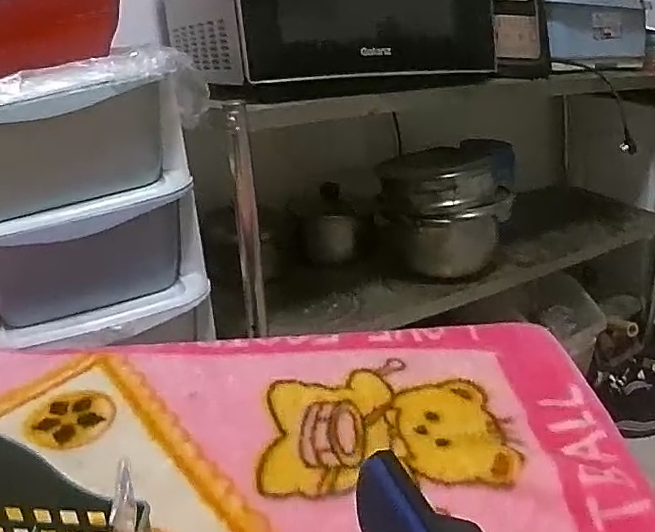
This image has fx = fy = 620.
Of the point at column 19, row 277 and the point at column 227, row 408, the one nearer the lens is the point at column 227, row 408.
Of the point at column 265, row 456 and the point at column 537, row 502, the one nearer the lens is the point at column 537, row 502.
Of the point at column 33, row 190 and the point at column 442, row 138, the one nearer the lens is the point at column 33, row 190.
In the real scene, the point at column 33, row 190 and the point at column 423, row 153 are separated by 752 mm, point to point.
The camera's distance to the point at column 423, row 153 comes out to 1194 mm.
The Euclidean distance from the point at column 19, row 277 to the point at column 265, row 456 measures 484 mm.
